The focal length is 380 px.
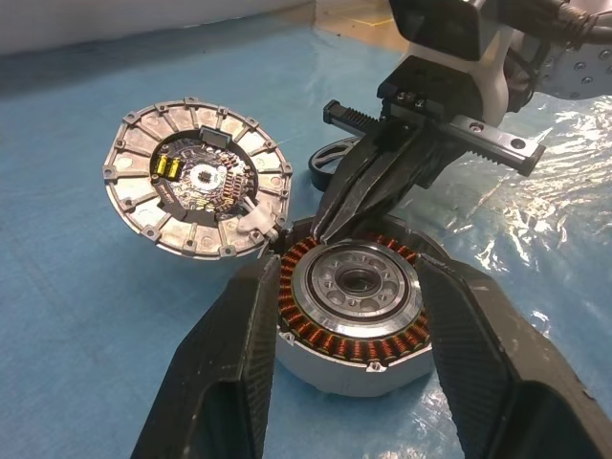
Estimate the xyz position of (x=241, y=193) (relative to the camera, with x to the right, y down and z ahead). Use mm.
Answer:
(-34, -20, 194)

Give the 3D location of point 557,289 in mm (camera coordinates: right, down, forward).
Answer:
(141, 32, 209)

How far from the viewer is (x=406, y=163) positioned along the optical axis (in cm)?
17.9

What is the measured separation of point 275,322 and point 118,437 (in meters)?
0.100

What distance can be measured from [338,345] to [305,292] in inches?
1.13

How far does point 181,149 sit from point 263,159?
4.3cm

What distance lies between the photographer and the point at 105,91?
420 mm

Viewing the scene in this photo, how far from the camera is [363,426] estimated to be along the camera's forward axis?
0.489 ft

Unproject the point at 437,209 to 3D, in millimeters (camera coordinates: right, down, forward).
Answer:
(92, -16, 263)

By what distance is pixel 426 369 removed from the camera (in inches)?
5.95

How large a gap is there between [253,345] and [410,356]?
87 millimetres

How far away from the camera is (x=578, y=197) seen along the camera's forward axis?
28.1 cm

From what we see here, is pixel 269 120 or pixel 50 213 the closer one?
pixel 50 213

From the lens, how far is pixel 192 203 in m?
0.180

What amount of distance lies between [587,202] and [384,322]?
8.86 inches

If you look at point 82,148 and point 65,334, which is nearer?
point 65,334

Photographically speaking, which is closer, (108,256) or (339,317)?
(339,317)

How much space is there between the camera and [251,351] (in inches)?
2.65

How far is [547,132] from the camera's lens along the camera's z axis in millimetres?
368

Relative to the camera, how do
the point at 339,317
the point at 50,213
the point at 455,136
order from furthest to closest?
the point at 50,213 > the point at 455,136 > the point at 339,317

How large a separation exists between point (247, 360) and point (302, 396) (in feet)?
0.343

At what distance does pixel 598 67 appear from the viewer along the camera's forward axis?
0.716 ft

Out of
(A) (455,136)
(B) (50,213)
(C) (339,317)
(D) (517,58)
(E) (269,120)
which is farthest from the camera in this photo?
(E) (269,120)
